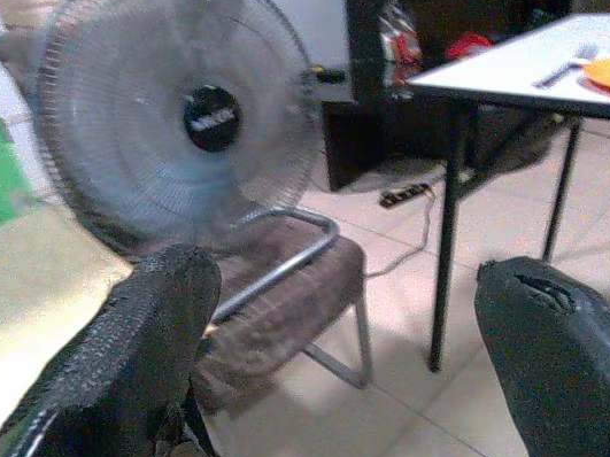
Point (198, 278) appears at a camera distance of 8.9 cm.
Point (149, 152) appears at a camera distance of 66.4 cm.
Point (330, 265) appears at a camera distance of 86.3 cm.
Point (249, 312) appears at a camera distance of 76.8 cm.
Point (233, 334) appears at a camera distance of 73.8 cm.
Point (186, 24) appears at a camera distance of 65.9 cm.
